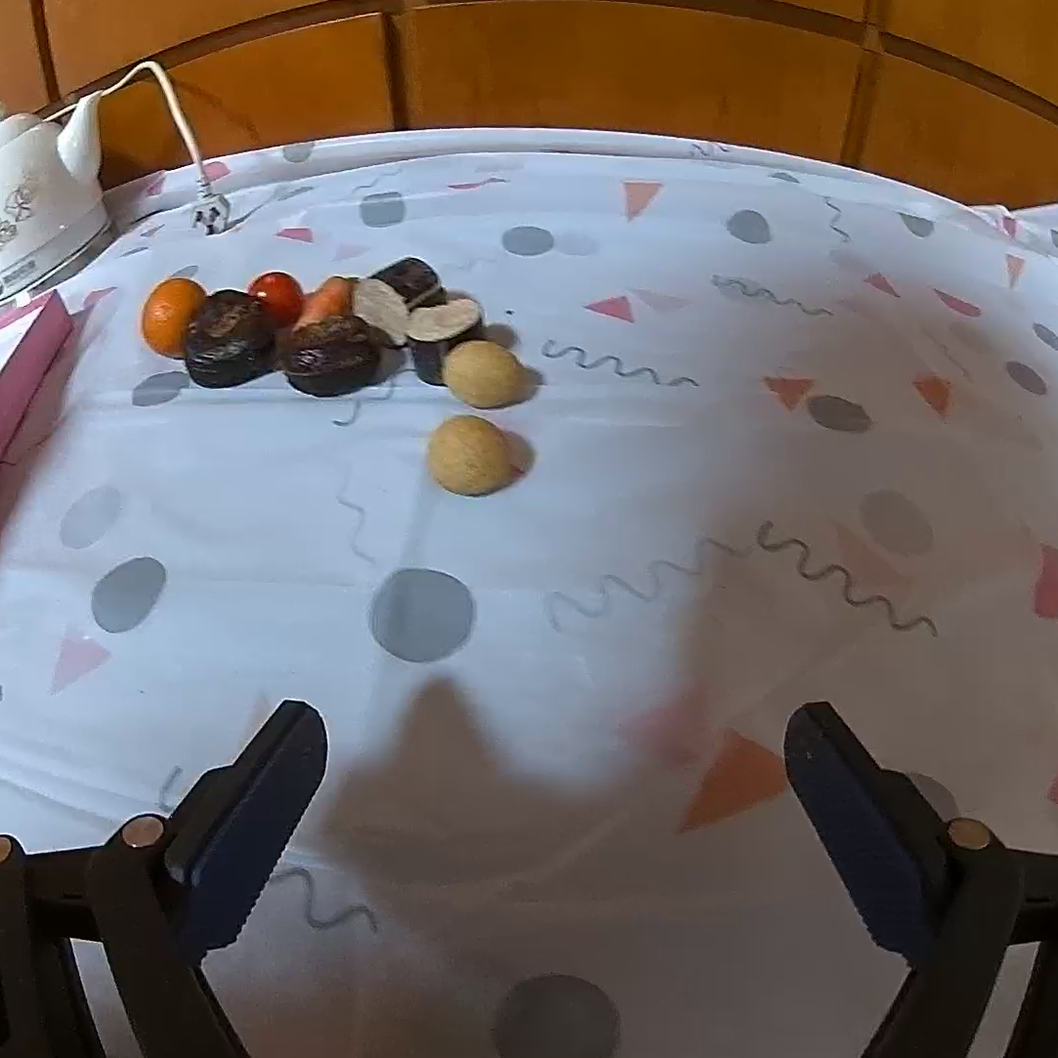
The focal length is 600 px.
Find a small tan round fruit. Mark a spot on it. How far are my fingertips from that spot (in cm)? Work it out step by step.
Where the fingertips would meet: at (558, 697), depth ~ 12.9 cm
Small tan round fruit: at (466, 460), depth ~ 18.4 cm
Ahead = object depth - fingertip depth = 18.4 - 12.9 = 5.5 cm
Right of the fingertips ~ -2.8 cm
Down from the fingertips ~ -5.8 cm
Straight-line distance = sqrt(ahead**2 + right**2 + down**2) = sqrt(5.5**2 + (-2.8)**2 + (-5.8)**2) = 8.5 cm
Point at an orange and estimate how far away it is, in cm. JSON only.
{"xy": [173, 301], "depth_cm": 22.4}
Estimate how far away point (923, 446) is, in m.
0.217
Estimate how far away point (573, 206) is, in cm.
33.1
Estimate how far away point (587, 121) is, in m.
0.404
